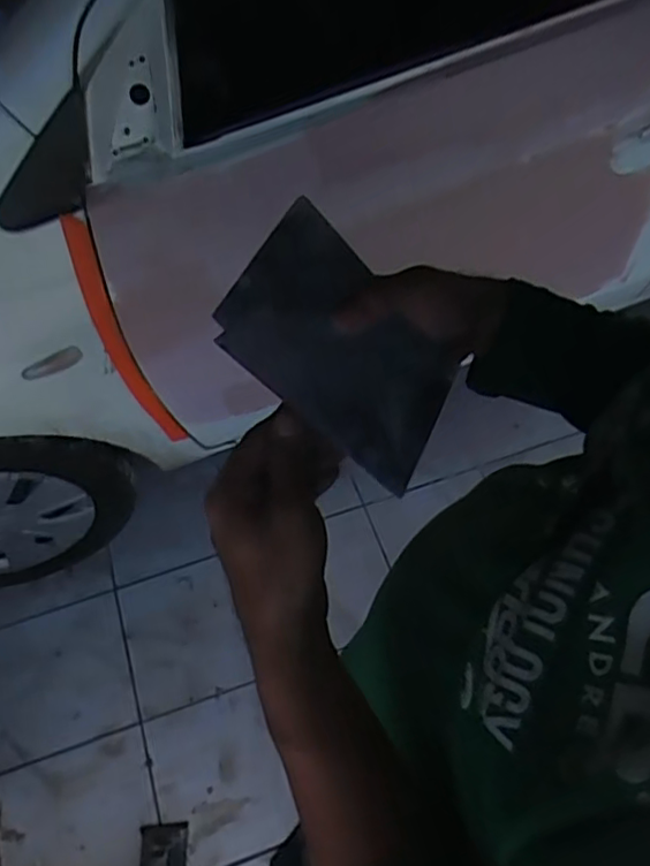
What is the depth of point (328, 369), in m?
0.413
